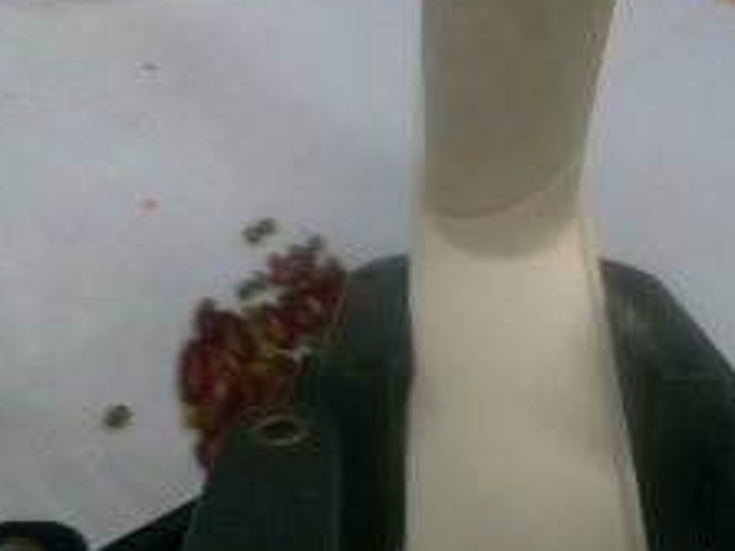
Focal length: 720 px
Estimate the camera's range to the beans near (242, 354).
Answer:
17.9 centimetres.
